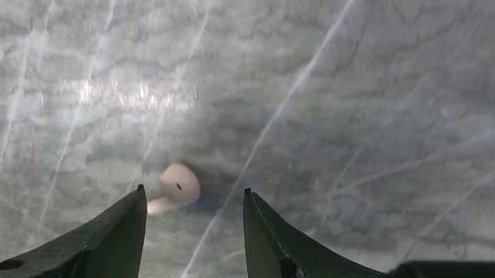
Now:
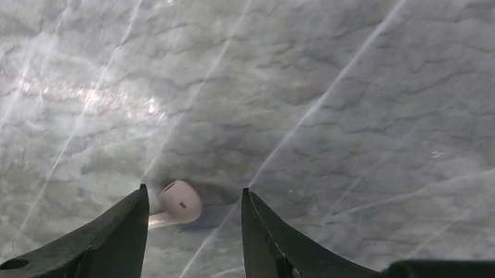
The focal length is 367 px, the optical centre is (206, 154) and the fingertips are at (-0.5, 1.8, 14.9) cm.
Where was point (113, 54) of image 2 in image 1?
[99, 42]
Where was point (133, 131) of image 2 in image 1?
[127, 117]
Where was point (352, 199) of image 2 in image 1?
[357, 170]
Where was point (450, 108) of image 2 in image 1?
[455, 61]
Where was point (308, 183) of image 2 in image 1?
[308, 156]
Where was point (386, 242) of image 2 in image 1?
[400, 214]
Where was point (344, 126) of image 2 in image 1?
[338, 92]
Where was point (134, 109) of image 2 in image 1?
[125, 95]
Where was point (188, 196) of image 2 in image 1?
[187, 178]
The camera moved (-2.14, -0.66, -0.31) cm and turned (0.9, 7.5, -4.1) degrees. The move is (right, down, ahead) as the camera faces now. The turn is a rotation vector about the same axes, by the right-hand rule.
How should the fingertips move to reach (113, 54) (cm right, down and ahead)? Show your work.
Same point in image 1: (99, 42)
Lens distortion: small
With the camera's turn undone = (99, 42) rotated by (-0.9, -7.5, 4.1) degrees = (54, 34)
Disparity in x = 54 - 113 = -59 px
Pixels from centre = 54 - 206 = -152 px
Depth = (focal length * move right - pixels from centre * move ahead) / disparity = (367 * (-2.14) - (-152) * (-0.31)) / (-59) = (-785.38 - 47.12) / (-59) = -832.5 / (-59) = 14.1 cm
Right of the camera = (x - centre x) * depth / focal length = (113 - 206) * 14.1 / 367 = -3.6 cm
Down from the camera = (y - centre y) * depth / focal length = (54 - 154) * 14.1 / 367 = -3.8 cm
Offset = (right, down, depth) - fingertips = (-3.6, -3.8, 14.1) - (-0.5, 1.8, 14.9) = (-3.1, -5.6, -0.8) cm
Between the fingers? no
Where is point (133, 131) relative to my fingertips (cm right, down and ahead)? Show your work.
Same point in image 1: (127, 117)
Lens distortion: small
With the camera's turn undone = (127, 117) rotated by (-0.9, -7.5, 4.1) degrees = (78, 114)
Disparity in x = 78 - 133 = -55 px
Pixels from centre = 78 - 206 = -128 px
Depth = (focal length * move right - pixels from centre * move ahead) / disparity = (367 * (-2.14) - (-128) * (-0.31)) / (-55) = (-785.38 - 39.68) / (-55) = -825.06 / (-55) = 15.0 cm
Right of the camera = (x - centre x) * depth / focal length = (133 - 206) * 15.0 / 367 = -3.0 cm
Down from the camera = (y - centre y) * depth / focal length = (131 - 154) * 15.0 / 367 = -0.9 cm
Offset = (right, down, depth) - fingertips = (-3.0, -0.9, 15.0) - (-0.5, 1.8, 14.9) = (-2.5, -2.7, 0.1) cm
Between the fingers? no
